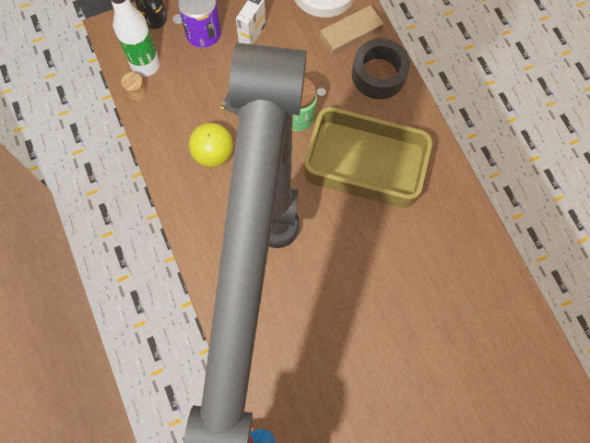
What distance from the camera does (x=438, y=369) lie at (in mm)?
1098

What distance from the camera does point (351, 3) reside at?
1309 millimetres

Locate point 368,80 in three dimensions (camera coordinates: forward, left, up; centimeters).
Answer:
(121.4, -14.5, 27.8)

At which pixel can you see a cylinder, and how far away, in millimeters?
[134, 86], 1208 millimeters

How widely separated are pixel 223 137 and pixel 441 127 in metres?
0.439

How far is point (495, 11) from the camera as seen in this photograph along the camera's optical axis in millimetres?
2183

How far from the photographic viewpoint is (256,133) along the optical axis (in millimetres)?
590

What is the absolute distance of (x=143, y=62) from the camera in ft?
3.982

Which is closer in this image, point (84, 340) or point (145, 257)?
point (84, 340)

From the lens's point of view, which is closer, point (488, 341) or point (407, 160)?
point (488, 341)

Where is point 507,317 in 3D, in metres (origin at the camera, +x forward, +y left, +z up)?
(1.128, -0.390, -0.175)

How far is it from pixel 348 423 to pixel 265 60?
0.714 meters

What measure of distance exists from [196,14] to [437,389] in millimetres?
827

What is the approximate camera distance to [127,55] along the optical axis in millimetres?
1199

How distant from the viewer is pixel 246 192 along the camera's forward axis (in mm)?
603

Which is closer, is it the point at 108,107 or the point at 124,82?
the point at 124,82

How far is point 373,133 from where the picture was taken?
1.228 meters

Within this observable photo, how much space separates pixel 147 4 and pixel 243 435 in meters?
0.895
